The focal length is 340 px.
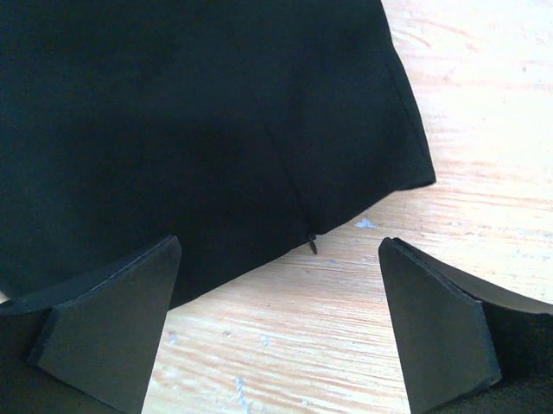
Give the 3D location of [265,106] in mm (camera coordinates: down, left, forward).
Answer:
(-59, 6, 196)

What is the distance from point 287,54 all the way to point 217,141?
0.07 metres

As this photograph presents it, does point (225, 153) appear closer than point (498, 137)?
Yes

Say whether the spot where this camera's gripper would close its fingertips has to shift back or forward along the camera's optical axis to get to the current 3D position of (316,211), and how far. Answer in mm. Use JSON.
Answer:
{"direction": "forward", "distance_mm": 50}

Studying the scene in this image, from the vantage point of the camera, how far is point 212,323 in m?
0.20

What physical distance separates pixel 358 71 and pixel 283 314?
0.506 ft

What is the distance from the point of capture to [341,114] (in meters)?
0.20

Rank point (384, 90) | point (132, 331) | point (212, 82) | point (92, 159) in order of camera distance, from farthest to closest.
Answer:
point (384, 90)
point (212, 82)
point (92, 159)
point (132, 331)

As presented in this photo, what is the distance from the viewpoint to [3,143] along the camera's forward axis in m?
0.14

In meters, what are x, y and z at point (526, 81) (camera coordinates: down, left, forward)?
(-0.089, -0.175, 0.235)

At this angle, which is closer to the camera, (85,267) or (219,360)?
(85,267)

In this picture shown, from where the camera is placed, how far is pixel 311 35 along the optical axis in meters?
0.21

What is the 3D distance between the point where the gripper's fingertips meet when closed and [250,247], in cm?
5.0

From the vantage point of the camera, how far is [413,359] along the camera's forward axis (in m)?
0.11

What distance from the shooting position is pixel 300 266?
8.16 inches

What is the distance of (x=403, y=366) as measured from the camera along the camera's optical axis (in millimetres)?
119

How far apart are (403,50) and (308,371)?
22.8 centimetres

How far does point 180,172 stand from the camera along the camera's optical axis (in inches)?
7.02

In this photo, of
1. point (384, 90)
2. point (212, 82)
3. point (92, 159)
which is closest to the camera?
point (92, 159)

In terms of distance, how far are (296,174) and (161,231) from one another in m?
0.08

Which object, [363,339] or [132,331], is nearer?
[132,331]

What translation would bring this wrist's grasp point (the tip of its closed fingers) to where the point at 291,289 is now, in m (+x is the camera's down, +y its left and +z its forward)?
(0.031, -0.015, 0.054)

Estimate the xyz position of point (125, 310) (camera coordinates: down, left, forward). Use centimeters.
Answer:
(3.0, 4.4, 9.9)

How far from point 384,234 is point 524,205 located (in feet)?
0.30

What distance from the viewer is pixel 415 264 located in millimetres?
108

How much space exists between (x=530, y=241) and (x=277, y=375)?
17.2 centimetres

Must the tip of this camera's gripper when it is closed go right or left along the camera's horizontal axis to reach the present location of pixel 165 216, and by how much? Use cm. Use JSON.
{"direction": "left", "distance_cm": 5.2}
